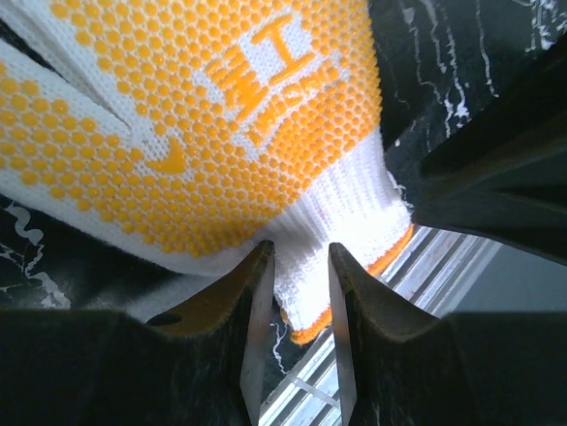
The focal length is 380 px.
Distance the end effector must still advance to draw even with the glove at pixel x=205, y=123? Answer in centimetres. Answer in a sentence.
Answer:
To be level with the glove at pixel x=205, y=123, the gripper must still advance 1.3 cm.
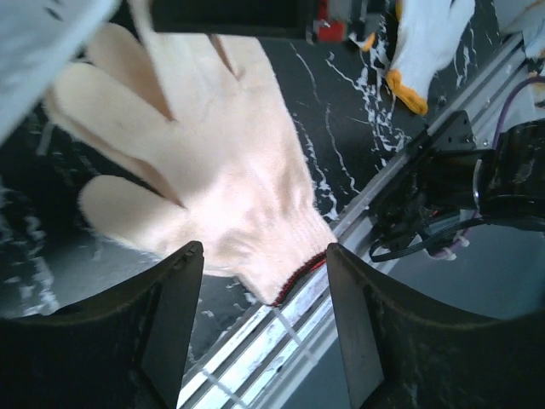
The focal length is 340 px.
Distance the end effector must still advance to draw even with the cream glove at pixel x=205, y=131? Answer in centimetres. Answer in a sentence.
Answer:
To be level with the cream glove at pixel x=205, y=131, the gripper must still advance 8.8 cm.
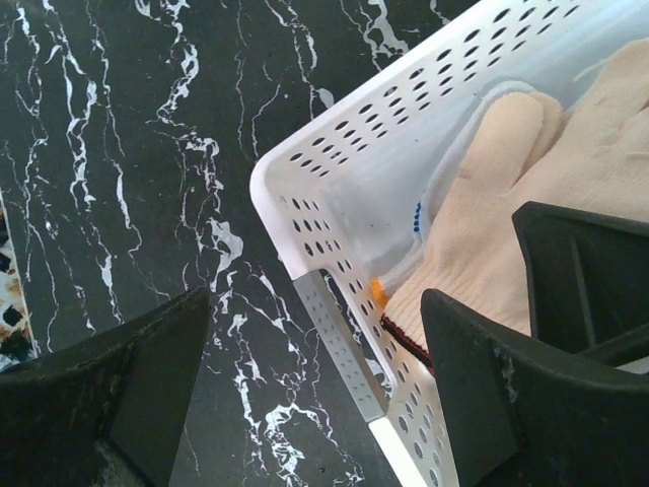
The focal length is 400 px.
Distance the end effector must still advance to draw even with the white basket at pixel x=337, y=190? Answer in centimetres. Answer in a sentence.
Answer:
To be level with the white basket at pixel x=337, y=190, the gripper must still advance 12.8 cm.
